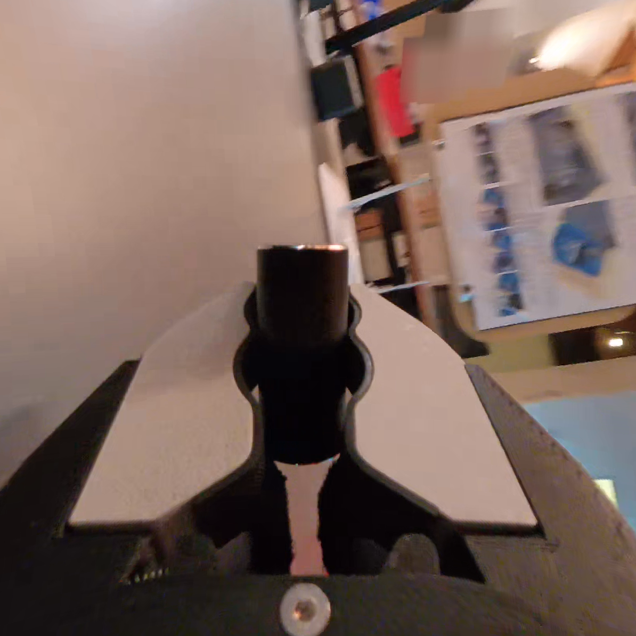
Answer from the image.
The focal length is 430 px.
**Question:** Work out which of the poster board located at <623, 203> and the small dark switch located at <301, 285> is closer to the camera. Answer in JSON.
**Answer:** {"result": "small dark switch"}

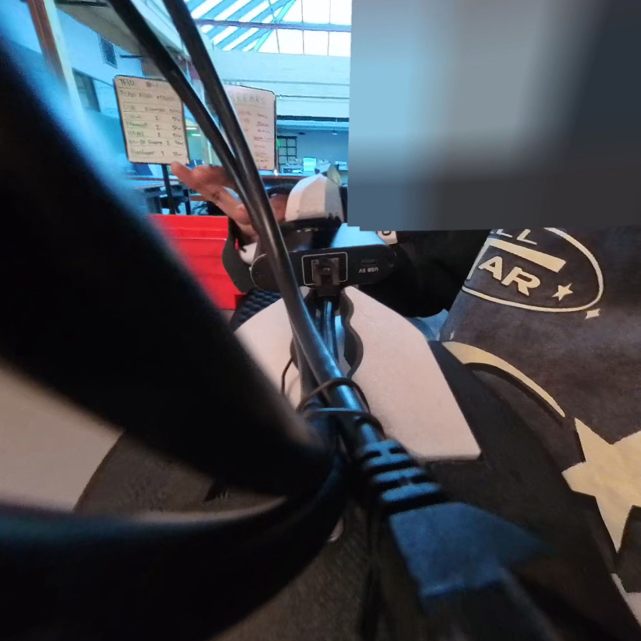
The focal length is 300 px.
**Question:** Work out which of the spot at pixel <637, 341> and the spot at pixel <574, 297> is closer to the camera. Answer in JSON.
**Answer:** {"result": "spot at pixel <637, 341>"}

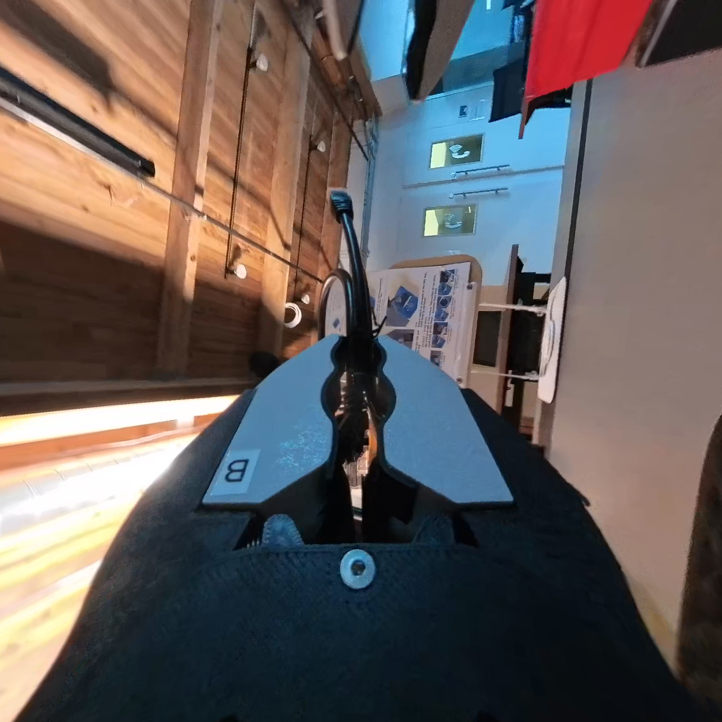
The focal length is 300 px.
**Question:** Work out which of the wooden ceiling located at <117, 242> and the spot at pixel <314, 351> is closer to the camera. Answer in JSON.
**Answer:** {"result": "spot at pixel <314, 351>"}

